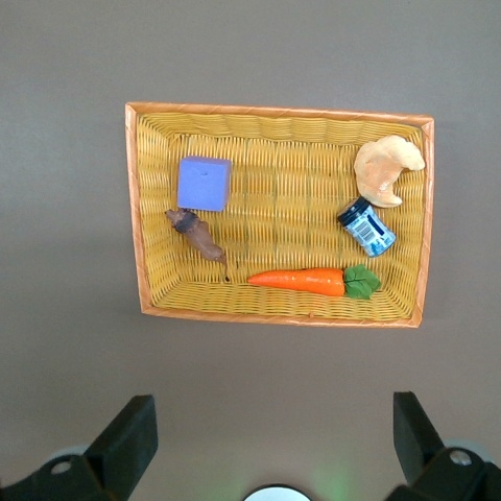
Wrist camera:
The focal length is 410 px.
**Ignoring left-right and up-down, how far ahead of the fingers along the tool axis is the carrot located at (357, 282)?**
16.3 inches.

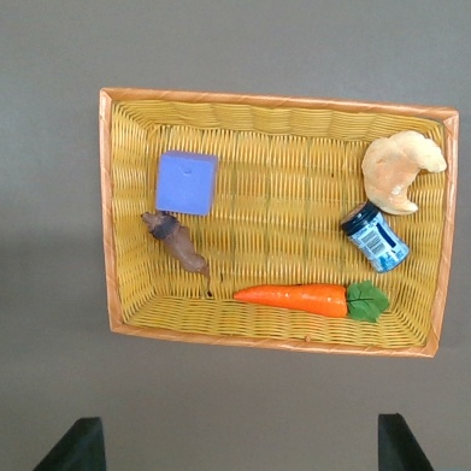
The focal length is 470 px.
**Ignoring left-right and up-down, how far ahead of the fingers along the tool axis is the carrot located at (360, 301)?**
15.8 inches.

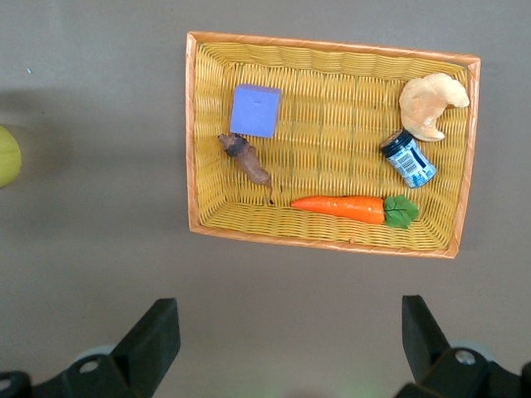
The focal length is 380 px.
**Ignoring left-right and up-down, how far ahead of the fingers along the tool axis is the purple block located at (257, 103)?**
14.4 inches.

